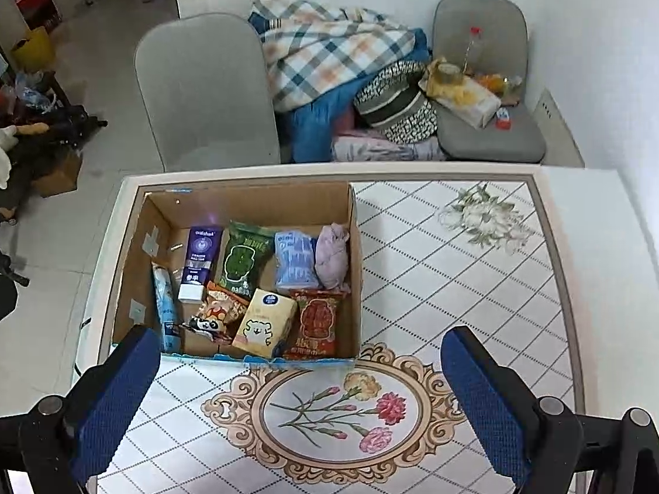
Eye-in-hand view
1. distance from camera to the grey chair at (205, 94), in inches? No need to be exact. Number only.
38
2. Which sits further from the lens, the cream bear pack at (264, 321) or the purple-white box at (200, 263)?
purple-white box
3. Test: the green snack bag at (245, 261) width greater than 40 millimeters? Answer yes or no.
yes
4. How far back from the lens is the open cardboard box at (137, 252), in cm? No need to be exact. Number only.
52
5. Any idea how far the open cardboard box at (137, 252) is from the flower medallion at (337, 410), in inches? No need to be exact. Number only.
15
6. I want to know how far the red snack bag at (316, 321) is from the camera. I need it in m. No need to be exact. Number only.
0.50
